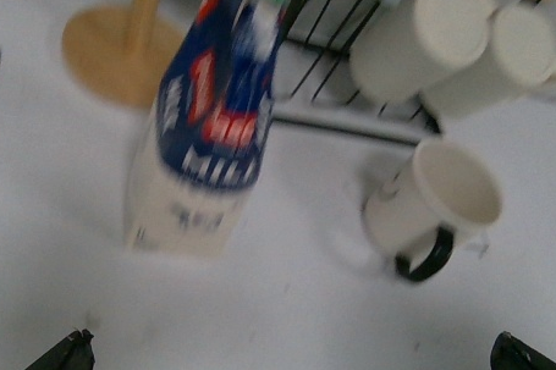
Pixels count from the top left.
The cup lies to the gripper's right.
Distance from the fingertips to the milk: 15.9 cm.
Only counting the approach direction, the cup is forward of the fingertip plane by 26.2 cm.
